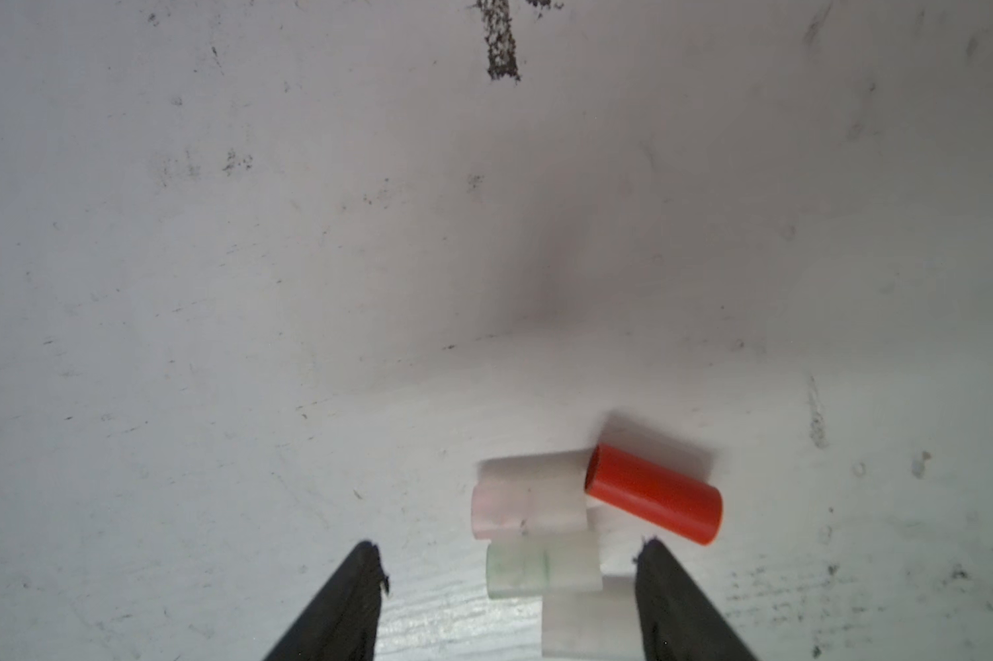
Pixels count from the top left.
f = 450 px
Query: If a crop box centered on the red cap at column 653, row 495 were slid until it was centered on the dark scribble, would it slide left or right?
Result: left
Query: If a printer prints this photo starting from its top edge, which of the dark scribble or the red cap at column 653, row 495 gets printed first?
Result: the dark scribble
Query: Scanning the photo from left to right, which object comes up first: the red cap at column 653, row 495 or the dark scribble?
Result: the dark scribble
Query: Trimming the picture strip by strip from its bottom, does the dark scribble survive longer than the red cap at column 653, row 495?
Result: yes
